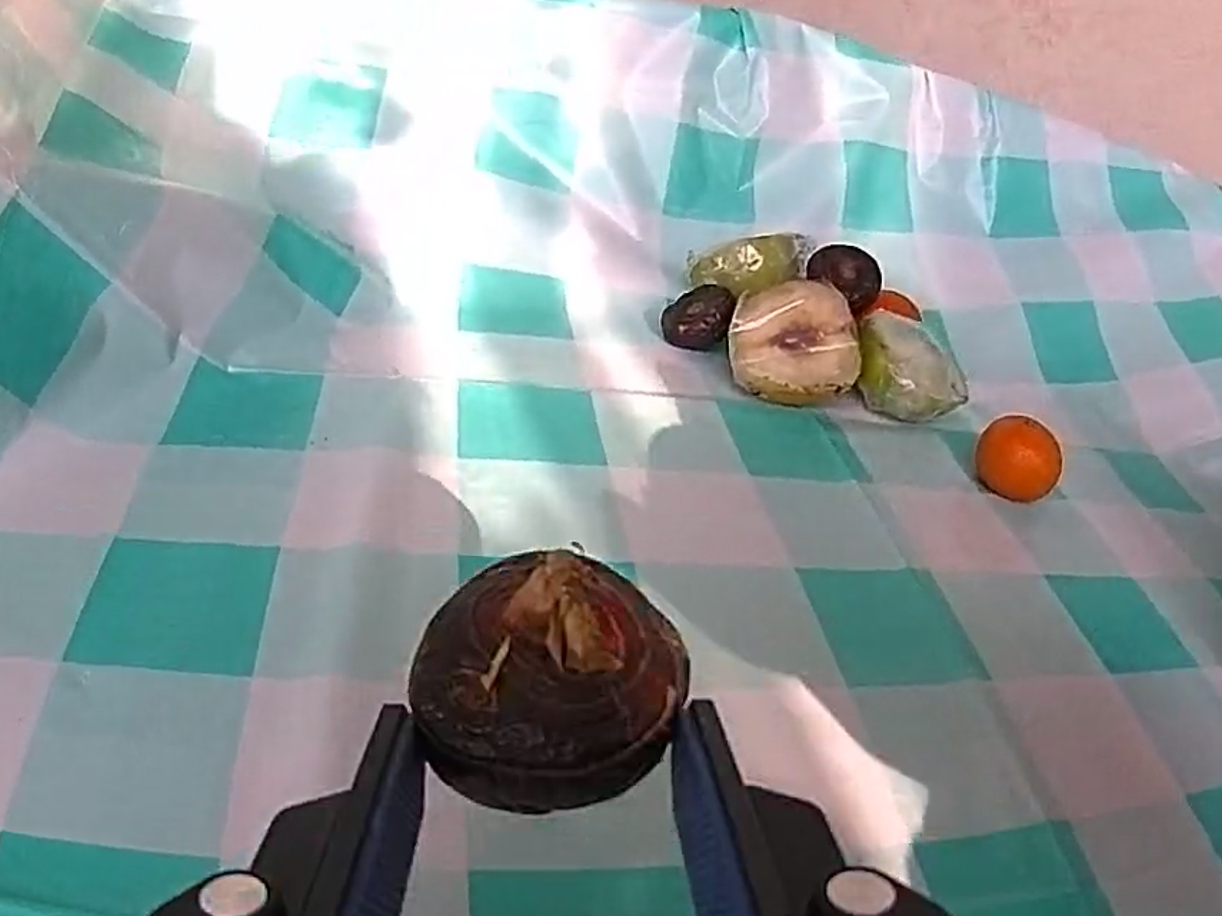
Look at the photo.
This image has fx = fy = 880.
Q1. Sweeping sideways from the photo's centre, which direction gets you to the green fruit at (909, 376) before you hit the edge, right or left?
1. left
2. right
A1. 2. right

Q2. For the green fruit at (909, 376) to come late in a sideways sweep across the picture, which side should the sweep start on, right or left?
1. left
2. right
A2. 1. left

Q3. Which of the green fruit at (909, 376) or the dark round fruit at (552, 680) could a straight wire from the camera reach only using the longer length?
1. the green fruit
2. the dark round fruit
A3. 1. the green fruit

